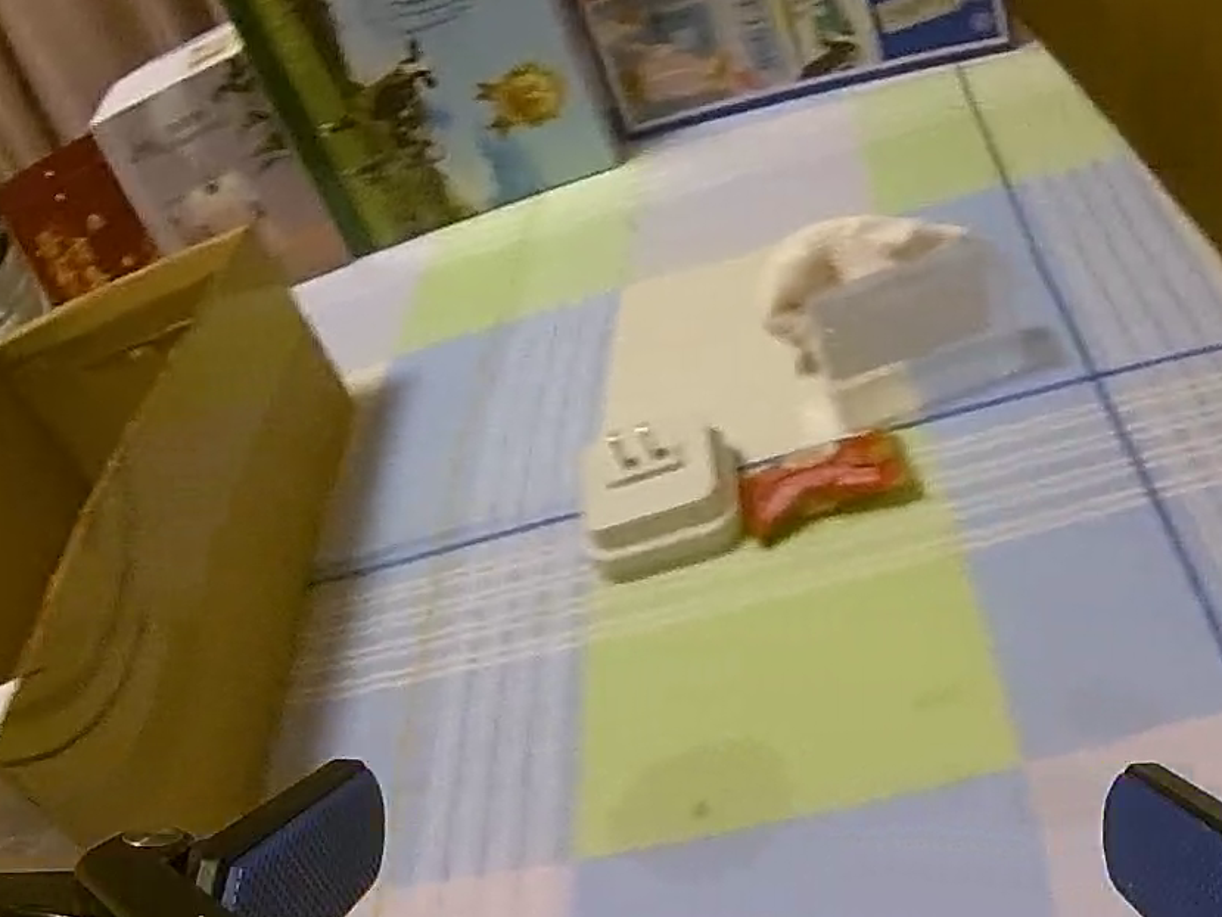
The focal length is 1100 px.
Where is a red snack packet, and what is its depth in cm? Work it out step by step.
Position in the image: (849, 475)
Edges: (743, 511), (906, 458)
Apparent size = sqrt((906 - 743)^2 + (511 - 458)^2) = 171 px
Real size: about 6.7 cm
Depth = focal length * real size / apparent size = 1100 * 6.7 / 171 = 43.1 cm
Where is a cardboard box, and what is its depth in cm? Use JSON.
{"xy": [96, 528], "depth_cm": 34.1}
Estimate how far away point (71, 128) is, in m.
1.467
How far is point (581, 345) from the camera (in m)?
0.570
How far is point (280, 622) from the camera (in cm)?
45.9
